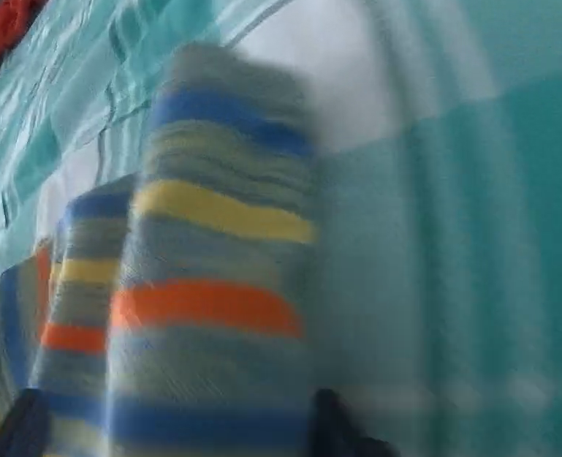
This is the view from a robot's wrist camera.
how much farther is the spot at <215, 25> compared to the spot at <286, 110>
(Unit: m) Tell me briefly. The spot at <215, 25> sits 0.057 m further back.
how much farther is the spot at <290, 22> compared to the spot at <351, 436>
(Unit: m) Tell me briefly. The spot at <290, 22> sits 0.064 m further back.
Guess how far the spot at <457, 85> is from the lens. (Unit: m) Tell me briefly. It's about 0.091 m away.
What is the distance between the camera and the spot at <419, 258> (m)? Tell me briefly. 0.086 m from the camera.
Guess how far the spot at <406, 256> is from the lens. (Unit: m) Tell me briefly. Approximately 0.088 m.
